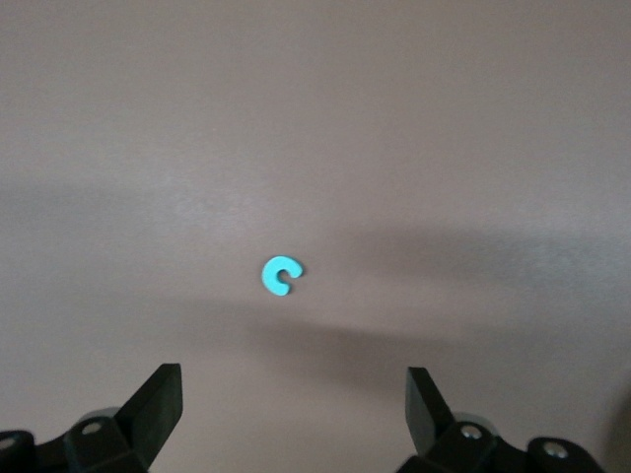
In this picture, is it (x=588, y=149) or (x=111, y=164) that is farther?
(x=111, y=164)

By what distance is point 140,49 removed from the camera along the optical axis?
0.254m

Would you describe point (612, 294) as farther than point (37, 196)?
No

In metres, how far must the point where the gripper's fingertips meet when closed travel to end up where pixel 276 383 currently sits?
0.099

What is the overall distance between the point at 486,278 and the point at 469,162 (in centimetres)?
7.5

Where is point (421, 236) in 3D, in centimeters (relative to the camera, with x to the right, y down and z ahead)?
(6.6, -0.2, 24.6)

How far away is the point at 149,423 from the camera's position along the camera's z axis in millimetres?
122

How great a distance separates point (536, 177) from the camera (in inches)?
9.46

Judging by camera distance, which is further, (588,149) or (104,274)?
(104,274)

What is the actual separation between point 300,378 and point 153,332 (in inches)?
4.13

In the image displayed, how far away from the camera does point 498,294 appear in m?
0.244

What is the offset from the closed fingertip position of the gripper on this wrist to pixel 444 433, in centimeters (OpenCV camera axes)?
(4.6, -0.8, -5.8)

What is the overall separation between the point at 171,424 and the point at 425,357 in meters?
0.165

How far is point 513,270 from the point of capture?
24.3 centimetres

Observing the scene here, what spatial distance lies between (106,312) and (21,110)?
0.151m

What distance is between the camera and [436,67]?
242 mm

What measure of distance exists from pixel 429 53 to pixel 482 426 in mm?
220

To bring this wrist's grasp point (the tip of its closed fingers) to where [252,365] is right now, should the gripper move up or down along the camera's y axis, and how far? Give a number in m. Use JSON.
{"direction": "down", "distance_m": 0.021}

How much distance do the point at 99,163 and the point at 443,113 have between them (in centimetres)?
23.1

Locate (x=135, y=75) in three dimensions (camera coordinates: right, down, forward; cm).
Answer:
(-12.3, -11.1, 25.4)

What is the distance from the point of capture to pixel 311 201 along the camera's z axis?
25.0cm

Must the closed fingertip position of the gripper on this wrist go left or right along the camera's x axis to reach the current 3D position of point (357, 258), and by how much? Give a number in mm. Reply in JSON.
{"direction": "right", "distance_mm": 36}

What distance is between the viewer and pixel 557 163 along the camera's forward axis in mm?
239

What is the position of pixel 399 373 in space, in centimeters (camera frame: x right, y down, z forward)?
(5.3, 8.7, 25.0)

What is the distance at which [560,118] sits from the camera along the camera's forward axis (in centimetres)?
23.8
